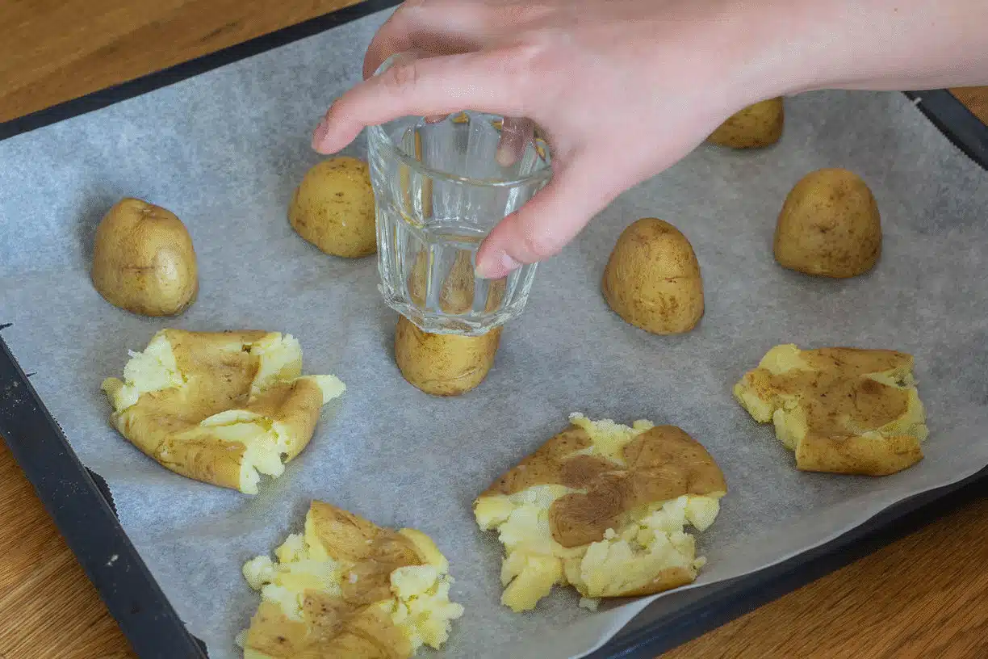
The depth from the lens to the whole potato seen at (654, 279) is 75.5 cm.
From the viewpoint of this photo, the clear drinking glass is 65.5 cm away.
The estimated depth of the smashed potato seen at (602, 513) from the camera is 68.1 cm.
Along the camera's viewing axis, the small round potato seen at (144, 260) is 72.8 cm out.
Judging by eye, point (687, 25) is 58.5 cm from the camera.
